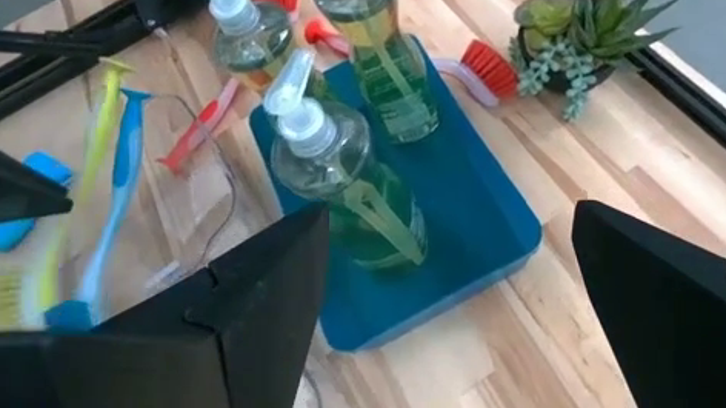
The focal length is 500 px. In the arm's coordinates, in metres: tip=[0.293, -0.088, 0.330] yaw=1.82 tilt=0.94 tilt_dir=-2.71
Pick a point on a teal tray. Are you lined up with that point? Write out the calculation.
Teal tray: pixel (483, 225)
Going straight down, the gripper lands at: (530, 378)
Offset right in the picture ≈ -0.027 m
Offset up in the picture ≈ 0.126 m
Picture right, in the arm's axes = (cos(yaw), sin(yaw)) = (cos(1.82), sin(1.82)) = (-0.247, 0.969)
Picture up, in the arm's axes = (-sin(yaw), cos(yaw)) = (-0.969, -0.247)
Move = offset right × picture right + offset up × picture up = -0.027 × (-0.247, 0.969) + 0.126 × (-0.969, -0.247) = (-0.115, -0.057) m
Goal = tip + move = (0.293, -0.088) + (-0.115, -0.057) = (0.178, -0.145) m
Distance to move = √((-0.115)² + (-0.057)²) = 0.128 m
Lined up (within 0.02 m)? 0.128 ≥ 0.02, so no
